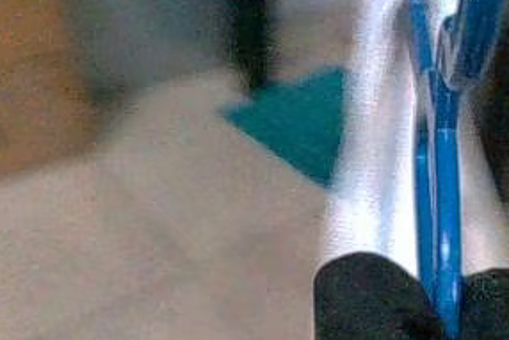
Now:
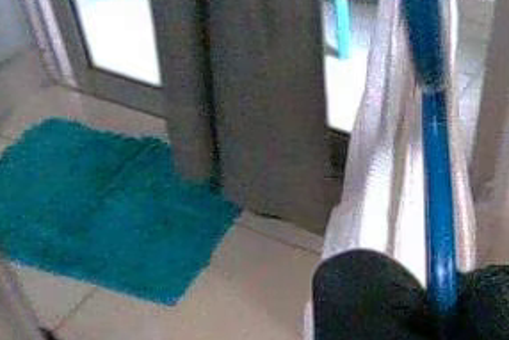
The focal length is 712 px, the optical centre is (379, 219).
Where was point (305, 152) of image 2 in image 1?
out of view
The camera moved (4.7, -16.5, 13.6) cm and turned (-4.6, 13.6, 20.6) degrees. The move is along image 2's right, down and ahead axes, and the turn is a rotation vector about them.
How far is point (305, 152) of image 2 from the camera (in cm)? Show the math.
Match in image 1: out of view, so can't triangulate
Depth ≈ 107.7 cm
